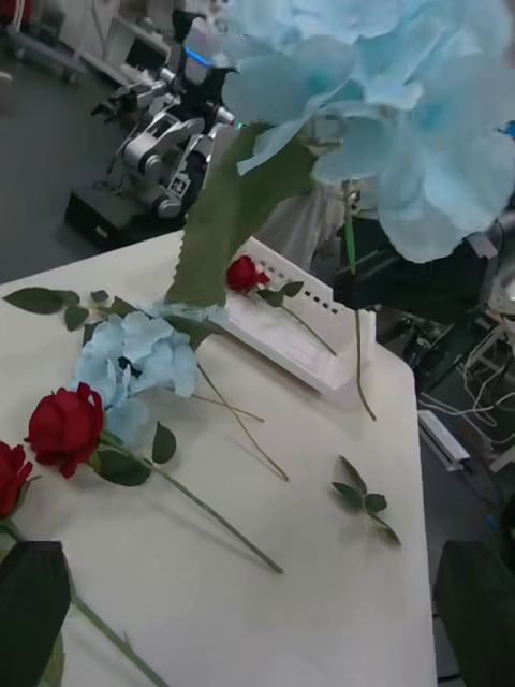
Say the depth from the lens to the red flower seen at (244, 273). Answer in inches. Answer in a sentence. That's 35.8 in.
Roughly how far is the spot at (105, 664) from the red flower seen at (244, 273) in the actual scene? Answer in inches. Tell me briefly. About 28.2 in, straight-line.
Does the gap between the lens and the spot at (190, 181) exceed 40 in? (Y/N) Y
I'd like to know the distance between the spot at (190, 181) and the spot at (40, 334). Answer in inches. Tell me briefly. Roughly 68.1 in.
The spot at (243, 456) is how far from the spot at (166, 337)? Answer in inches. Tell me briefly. approx 7.8 in
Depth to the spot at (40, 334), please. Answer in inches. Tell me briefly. About 22.0 in.
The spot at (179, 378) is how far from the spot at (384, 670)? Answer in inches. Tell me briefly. About 15.0 in apart.
